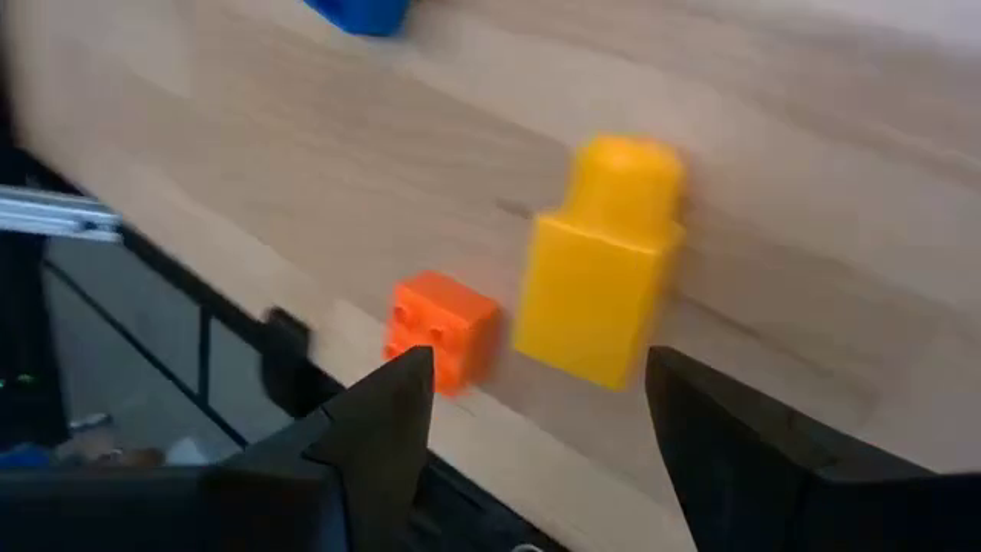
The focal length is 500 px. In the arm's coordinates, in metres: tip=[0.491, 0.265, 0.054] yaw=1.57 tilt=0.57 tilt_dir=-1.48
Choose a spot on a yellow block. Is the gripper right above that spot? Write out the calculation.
Yellow block: at (598, 284)
Where the gripper would land: (573, 330)
Error right in the picture ≈ 0.005 m
Error up in the picture ≈ 0.014 m
Picture right, in the arm's axes = (cos(yaw), sin(yaw)) = (cos(1.57), sin(1.57)) = (0.001, 1.000)
Picture up, in the arm's axes = (-sin(yaw), cos(yaw)) = (-1.000, 0.001)
Move = error right · picture right + error up · picture up = 0.005 · (0.001, 1.000) + 0.014 · (-1.000, 0.001) = (-0.014, 0.005) m
Goal = tip + move = (0.491, 0.265) + (-0.014, 0.005) = (0.477, 0.270) m
Length of the move = √((-0.014)² + 0.005²) = 0.015 m
Lined up (within 0.02 m)? 0.015 < 0.02, so yes
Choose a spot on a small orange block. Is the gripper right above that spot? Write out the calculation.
Small orange block: at (442, 330)
Where the gripper would land: (573, 330)
Error right in the picture ≈ -0.047 m
Error up in the picture ≈ -0.017 m
Picture right, in the arm's axes = (cos(yaw), sin(yaw)) = (cos(1.57), sin(1.57)) = (0.001, 1.000)
Picture up, in the arm's axes = (-sin(yaw), cos(yaw)) = (-1.000, 0.001)
Move = error right · picture right + error up · picture up = -0.047 · (0.001, 1.000) + (-0.017) · (-1.000, 0.001) = (0.017, -0.047) m
Goal = tip + move = (0.491, 0.265) + (0.017, -0.047) = (0.508, 0.218) m
Length of the move = √(0.017² + (-0.047)²) = 0.050 m
Lined up (within 0.02 m)? 0.050 ≥ 0.02, so no
